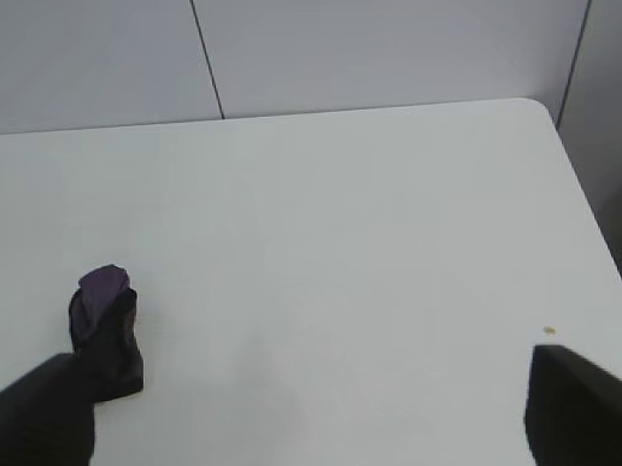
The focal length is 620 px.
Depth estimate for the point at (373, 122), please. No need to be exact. 71 centimeters.
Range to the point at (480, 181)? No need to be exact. 61 centimeters.
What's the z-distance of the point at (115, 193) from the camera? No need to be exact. 65 centimeters.
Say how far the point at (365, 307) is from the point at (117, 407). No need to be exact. 20 centimeters.
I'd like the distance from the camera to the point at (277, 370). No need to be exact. 46 centimeters.
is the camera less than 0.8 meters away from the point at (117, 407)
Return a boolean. True
